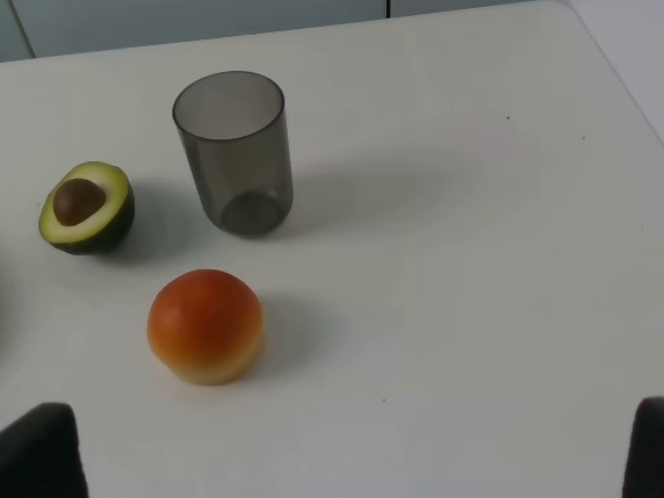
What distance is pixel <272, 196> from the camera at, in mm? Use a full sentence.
From the lens, pixel <272, 196> is about 481 millimetres away.
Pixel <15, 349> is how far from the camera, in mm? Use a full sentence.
Along the camera's viewing axis, pixel <15, 349> is 450 millimetres out.
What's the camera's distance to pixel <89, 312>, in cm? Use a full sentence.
Pixel <89, 312> appears at a camera distance of 46.8 centimetres.
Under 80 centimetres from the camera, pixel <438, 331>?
Yes
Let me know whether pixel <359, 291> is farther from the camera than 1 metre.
No
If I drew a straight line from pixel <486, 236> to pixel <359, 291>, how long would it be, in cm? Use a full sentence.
From pixel <486, 236> to pixel <359, 291> it is 10.2 centimetres.
